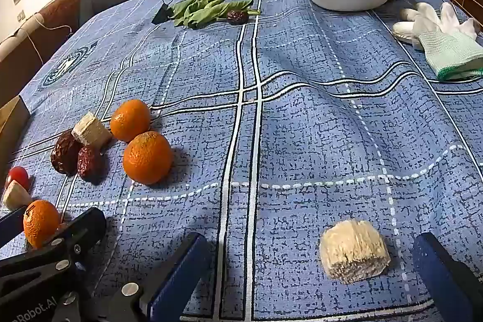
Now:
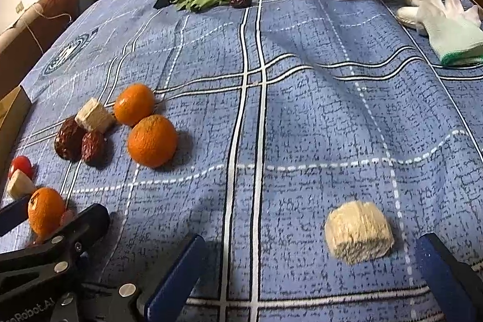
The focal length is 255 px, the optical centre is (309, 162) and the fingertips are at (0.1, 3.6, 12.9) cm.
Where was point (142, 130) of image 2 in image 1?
[138, 146]
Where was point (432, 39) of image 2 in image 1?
[428, 54]
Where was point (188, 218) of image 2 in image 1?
[182, 236]
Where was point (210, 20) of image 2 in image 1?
[207, 36]
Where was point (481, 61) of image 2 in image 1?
[478, 74]
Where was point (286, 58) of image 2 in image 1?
[282, 75]
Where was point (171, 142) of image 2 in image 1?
[166, 159]
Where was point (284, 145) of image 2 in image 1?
[279, 163]
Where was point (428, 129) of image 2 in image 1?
[425, 145]
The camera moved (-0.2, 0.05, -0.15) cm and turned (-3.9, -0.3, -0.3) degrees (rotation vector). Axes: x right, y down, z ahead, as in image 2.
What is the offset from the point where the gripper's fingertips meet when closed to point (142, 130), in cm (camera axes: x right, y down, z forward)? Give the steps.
Same point in image 1: (138, 146)
Lens distortion: too large to triangulate
Depth: about 12.2 cm
Right of the camera: about -9.5 cm
Down from the camera: about -1.8 cm
Offset = (right, down, depth) - fingertips = (-9.5, -1.8, 12.2) - (0.1, 3.6, 12.9) = (-9.6, -5.4, -0.7) cm
Is that point where the fingertips would close? no
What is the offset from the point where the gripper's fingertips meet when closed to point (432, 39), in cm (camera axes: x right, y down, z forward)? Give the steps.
Same point in image 1: (428, 54)
Lens distortion: too large to triangulate
Depth: about 19.2 cm
Right of the camera: about 11.1 cm
Down from the camera: about -11.1 cm
Offset = (right, down, depth) - fingertips = (11.1, -11.1, 19.2) - (0.1, 3.6, 12.9) = (11.0, -14.7, 6.3) cm
Is that point where the fingertips would close? no
